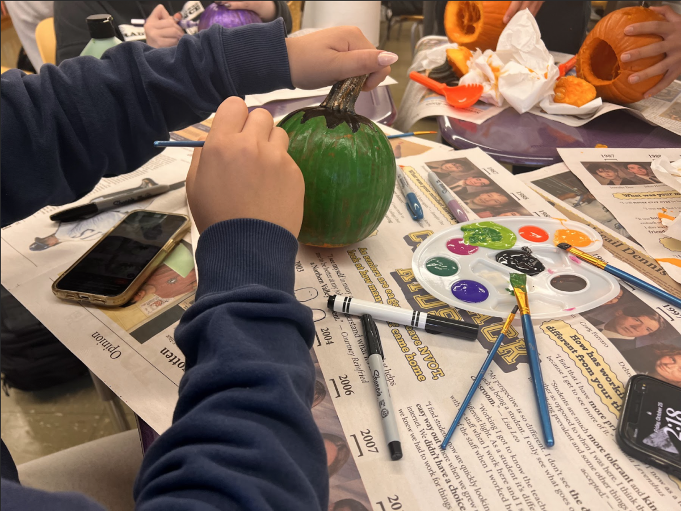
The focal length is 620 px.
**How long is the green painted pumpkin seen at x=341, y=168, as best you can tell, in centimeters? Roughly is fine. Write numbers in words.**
Fifteen centimetres

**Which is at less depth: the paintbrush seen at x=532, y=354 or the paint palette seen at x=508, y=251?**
The paintbrush

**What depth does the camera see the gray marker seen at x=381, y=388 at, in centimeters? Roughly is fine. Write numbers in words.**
Forty-nine centimetres

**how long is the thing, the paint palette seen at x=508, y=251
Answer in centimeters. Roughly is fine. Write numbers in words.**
Twenty centimetres

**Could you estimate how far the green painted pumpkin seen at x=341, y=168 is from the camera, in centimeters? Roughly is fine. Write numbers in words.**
Fifty-seven centimetres

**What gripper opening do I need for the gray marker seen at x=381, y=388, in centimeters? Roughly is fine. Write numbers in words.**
One centimetre

